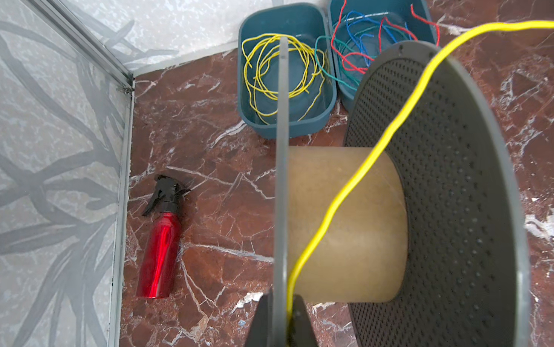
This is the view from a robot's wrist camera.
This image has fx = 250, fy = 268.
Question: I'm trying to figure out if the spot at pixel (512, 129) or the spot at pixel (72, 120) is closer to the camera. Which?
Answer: The spot at pixel (512, 129).

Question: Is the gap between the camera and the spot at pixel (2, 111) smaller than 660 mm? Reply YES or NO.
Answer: YES.

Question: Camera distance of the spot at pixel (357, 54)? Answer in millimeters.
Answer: 483 mm.

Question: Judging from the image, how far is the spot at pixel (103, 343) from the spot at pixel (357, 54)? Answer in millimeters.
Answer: 669 mm.

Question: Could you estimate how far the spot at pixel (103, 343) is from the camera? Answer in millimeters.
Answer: 455 mm.

